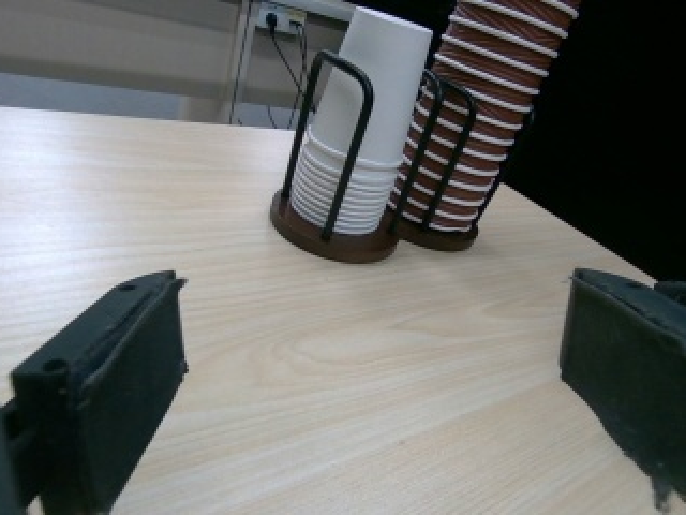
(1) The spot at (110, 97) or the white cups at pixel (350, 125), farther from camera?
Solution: The spot at (110, 97)
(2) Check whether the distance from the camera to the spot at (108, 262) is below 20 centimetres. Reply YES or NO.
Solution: NO
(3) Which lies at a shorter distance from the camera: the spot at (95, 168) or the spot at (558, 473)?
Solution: The spot at (558, 473)
